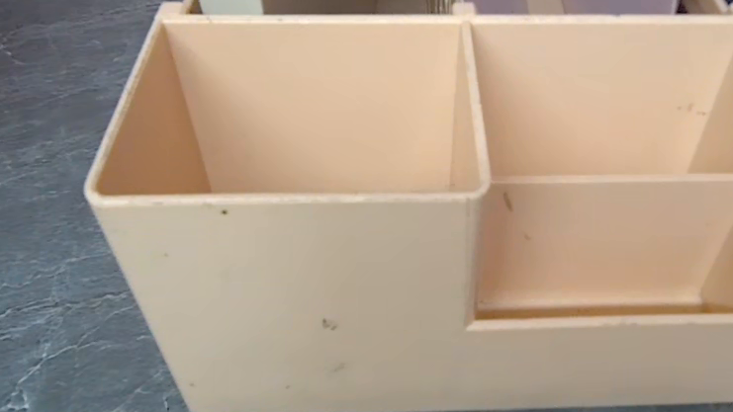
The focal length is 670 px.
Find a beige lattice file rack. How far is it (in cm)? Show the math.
Position in the image: (684, 351)
Edge pixels: (706, 17), (706, 402)
Span in the image = 402 − 17 = 385 px
Real span ≈ 10.6 cm
Depth = focal length × real span / span in the image = 670 × 10.6 / 385 = 18.4 cm
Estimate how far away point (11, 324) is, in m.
0.224
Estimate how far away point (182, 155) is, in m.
0.185
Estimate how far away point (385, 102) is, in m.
0.196
